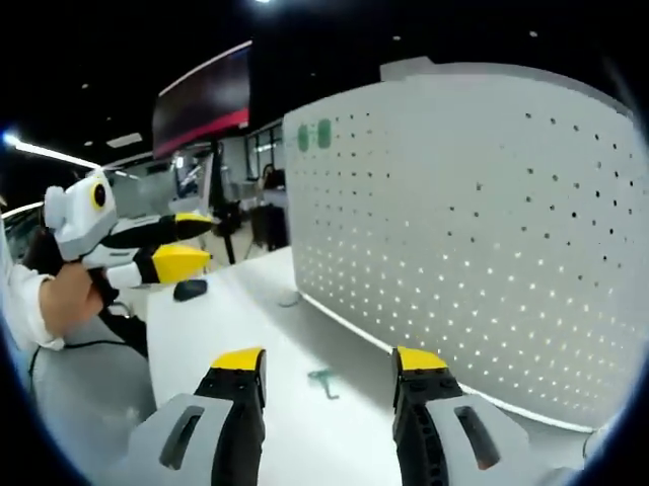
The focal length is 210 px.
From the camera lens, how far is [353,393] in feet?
0.779

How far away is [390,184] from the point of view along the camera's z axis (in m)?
0.228

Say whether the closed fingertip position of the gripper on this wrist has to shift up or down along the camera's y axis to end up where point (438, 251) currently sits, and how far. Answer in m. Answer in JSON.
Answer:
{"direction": "up", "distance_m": 0.055}

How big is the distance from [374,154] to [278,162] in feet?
16.427

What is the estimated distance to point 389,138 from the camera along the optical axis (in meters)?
0.208

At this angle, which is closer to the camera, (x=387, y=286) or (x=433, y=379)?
(x=433, y=379)

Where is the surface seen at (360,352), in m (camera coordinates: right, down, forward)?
(0.050, 0.159, 0.306)

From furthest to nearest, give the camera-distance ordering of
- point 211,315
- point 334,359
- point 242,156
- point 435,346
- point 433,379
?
1. point 242,156
2. point 211,315
3. point 334,359
4. point 435,346
5. point 433,379

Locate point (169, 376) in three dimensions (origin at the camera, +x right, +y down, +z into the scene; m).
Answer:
(-0.254, 0.201, 0.229)

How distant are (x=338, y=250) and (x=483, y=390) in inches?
12.02

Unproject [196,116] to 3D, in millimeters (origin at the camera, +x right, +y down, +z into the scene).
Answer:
(-482, -490, 559)

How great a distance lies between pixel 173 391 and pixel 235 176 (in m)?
5.248

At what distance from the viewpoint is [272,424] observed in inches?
7.50

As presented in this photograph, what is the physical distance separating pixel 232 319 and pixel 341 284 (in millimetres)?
230

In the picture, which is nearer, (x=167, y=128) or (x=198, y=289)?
(x=198, y=289)

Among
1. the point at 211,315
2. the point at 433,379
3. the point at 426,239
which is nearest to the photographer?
the point at 433,379

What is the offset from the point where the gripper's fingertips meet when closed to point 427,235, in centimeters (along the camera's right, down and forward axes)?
(9.4, -7.2, 8.5)

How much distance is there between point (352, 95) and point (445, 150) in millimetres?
139

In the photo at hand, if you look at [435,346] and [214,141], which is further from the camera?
[214,141]

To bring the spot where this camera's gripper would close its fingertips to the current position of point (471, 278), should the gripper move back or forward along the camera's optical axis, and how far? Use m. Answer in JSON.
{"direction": "forward", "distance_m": 0.057}

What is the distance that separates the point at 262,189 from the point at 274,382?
3072 millimetres

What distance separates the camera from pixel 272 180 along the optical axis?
9.289 feet

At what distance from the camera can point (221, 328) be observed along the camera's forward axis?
1.161 feet

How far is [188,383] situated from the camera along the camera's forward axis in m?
0.227

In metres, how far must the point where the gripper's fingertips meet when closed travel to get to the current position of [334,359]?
0.200

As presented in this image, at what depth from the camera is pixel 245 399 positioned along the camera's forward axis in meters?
0.061

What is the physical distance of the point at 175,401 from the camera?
0.048 m
